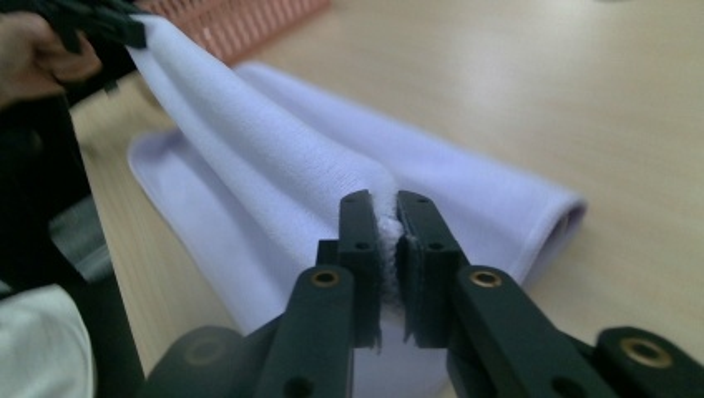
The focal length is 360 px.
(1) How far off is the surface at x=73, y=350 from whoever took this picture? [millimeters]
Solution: 293 millimeters
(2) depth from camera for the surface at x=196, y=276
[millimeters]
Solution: 252 millimeters
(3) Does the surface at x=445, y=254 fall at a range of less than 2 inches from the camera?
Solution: no
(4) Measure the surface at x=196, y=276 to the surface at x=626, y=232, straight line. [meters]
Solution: 0.262 meters
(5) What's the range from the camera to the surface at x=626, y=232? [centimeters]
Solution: 18.6 centimeters
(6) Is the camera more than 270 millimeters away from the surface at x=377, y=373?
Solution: no
